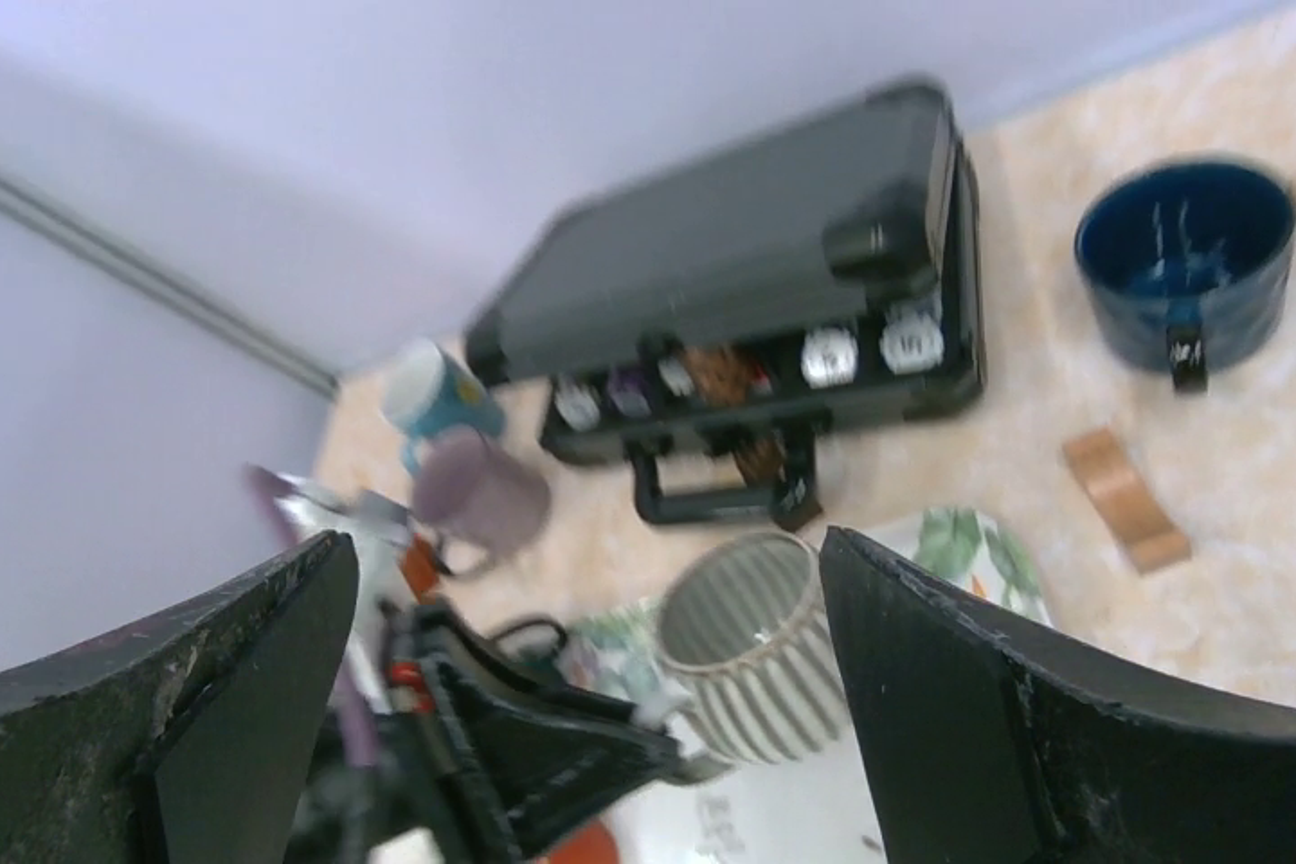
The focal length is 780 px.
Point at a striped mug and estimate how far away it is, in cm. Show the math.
Pixel: (711, 616)
Opposite edges: (725, 544), (768, 761)
Size in the image = sqrt((768 - 725)**2 + (761 - 544)**2) = 221 px
True size ~ 10.6 cm
Distance = focal length * true size / size in the image = 780 * 10.6 / 221 = 37.4 cm
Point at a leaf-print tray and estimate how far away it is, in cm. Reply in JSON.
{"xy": [738, 819], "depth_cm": 45.8}
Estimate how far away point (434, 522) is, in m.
0.639
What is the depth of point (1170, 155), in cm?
49.2
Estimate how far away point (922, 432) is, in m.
0.508
